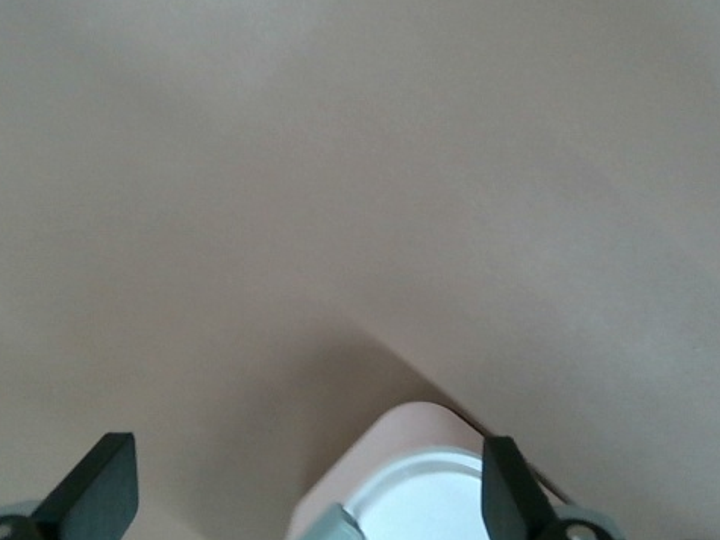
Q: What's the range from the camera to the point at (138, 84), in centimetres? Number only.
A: 47
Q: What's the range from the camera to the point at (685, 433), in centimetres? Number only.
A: 54
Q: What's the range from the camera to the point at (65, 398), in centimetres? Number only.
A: 53
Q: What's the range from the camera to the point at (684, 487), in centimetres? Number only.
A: 56
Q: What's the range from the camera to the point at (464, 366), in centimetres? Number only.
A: 53
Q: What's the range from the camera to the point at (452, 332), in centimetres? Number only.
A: 52
